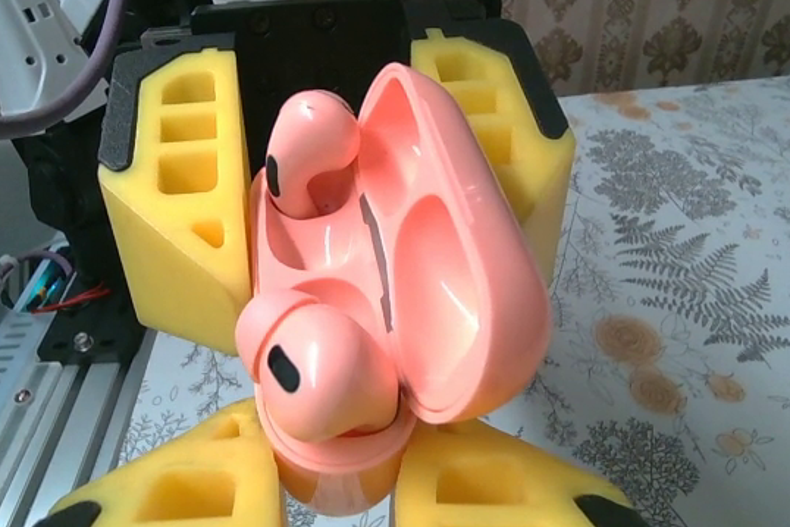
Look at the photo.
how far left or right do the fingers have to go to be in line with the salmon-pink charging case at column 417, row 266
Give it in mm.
Right by 10 millimetres.
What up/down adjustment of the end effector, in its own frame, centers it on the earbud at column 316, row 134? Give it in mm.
Up by 47 millimetres.
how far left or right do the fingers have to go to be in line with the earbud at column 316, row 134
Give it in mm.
Left by 3 millimetres.
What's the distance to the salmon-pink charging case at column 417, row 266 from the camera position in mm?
73 millimetres.
